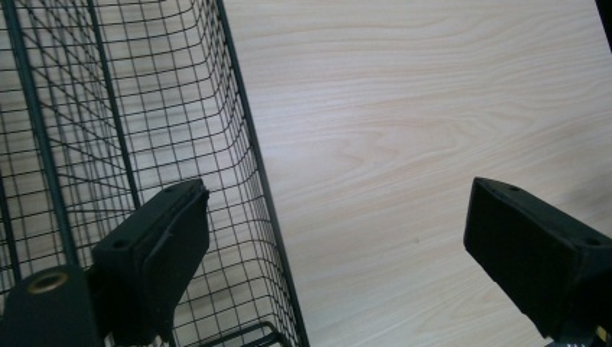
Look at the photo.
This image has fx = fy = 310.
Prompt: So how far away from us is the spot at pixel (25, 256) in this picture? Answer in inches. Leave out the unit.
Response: 8.2

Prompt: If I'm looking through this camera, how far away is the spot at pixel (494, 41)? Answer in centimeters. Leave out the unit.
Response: 37.0

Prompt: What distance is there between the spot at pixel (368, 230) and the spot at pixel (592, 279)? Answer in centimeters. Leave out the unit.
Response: 23.0

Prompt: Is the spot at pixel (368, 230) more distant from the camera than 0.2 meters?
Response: yes

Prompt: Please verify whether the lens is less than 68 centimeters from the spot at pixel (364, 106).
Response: yes

